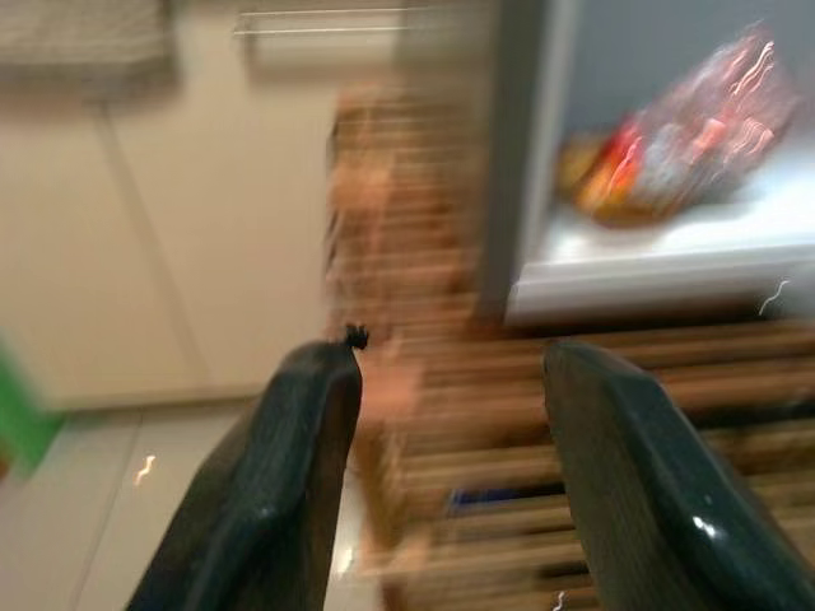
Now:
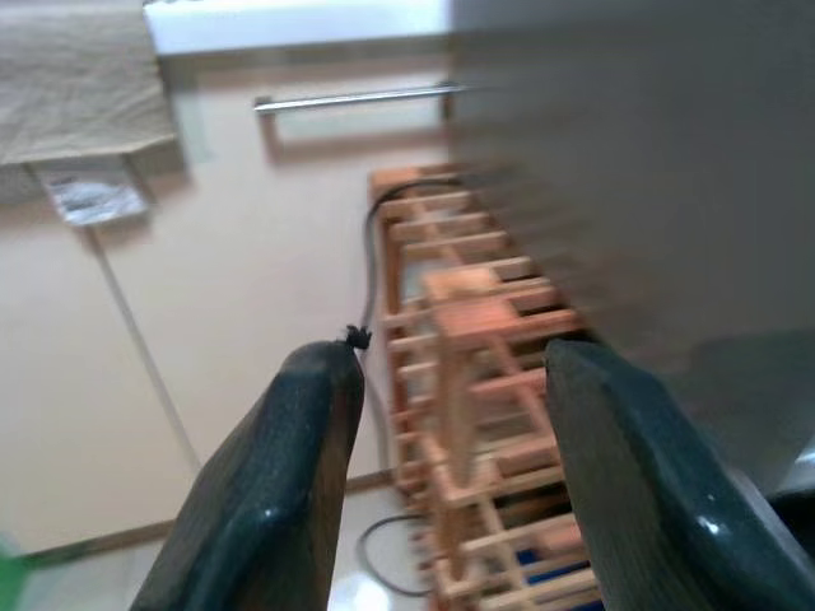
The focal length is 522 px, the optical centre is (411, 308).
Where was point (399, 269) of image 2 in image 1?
hidden
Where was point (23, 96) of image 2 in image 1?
[48, 6]
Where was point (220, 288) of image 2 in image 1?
[212, 192]
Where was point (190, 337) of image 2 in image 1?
[187, 235]
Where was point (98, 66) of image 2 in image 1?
out of view
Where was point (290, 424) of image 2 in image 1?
on the gripper
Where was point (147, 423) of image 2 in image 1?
[153, 307]
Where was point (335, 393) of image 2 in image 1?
on the gripper
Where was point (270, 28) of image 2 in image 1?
out of view
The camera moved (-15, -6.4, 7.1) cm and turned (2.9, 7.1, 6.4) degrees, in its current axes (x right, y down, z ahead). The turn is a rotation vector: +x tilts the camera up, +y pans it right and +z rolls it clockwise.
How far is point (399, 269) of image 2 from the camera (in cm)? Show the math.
In image 1: hidden, so can't triangulate
Estimated depth: about 61.9 cm
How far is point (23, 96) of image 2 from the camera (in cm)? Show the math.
In image 1: (48, 6)
Lens distortion: small
Corrected for the turn = (48, 6) rotated by (-2.9, -7.1, -6.4) degrees = (-79, 60)
Disparity in x = -79 - 23 = -102 px
Pixels from centre = -79 - 411 = -490 px
Depth = (focal length * move right - pixels from centre * move ahead) / disparity = (522 * (-15) - (-490) * 7.1) / (-102) = (-7830 - (-3479)) / (-102) = -4351 / (-102) = 42.7 cm
